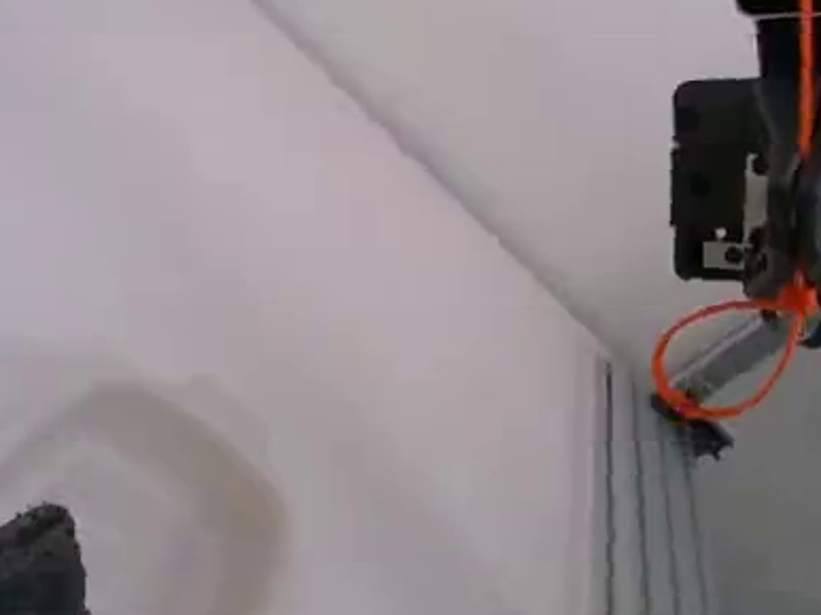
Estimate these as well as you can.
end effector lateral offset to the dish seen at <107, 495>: 0.185 m left.
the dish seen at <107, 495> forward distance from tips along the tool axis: 0.238 m.
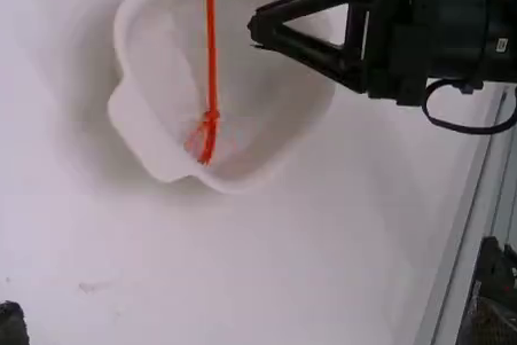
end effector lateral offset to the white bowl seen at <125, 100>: 0.063 m left.
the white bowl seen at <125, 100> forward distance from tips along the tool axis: 0.156 m.
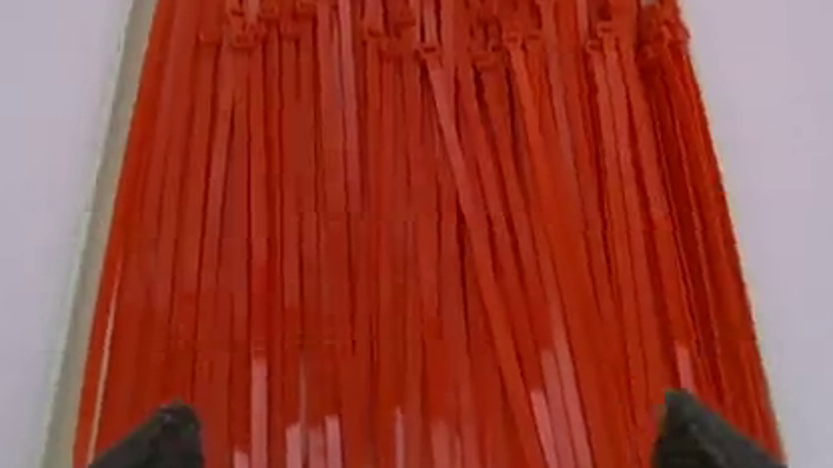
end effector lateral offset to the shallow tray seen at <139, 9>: 0.128 m left.
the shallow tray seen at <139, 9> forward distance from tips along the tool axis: 0.269 m.
